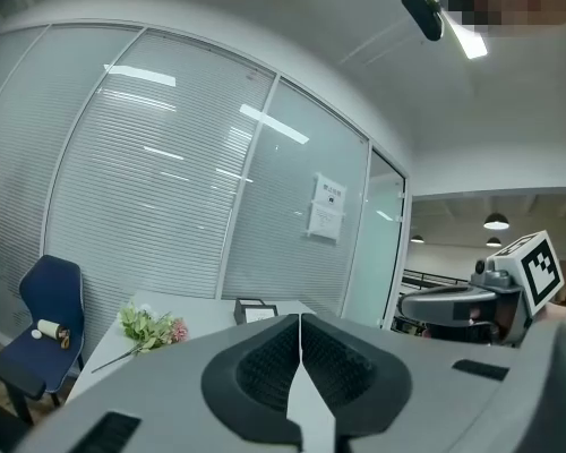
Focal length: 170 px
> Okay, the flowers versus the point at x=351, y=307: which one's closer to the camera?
The flowers
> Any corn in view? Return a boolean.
False
